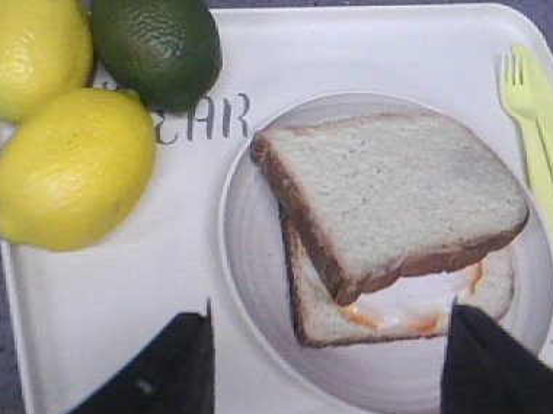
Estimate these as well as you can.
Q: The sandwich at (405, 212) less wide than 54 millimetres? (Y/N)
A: N
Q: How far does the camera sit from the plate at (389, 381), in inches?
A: 15.0 inches
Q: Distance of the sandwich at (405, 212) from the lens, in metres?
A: 0.367 metres
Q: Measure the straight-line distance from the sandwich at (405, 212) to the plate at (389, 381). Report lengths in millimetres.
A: 91 millimetres
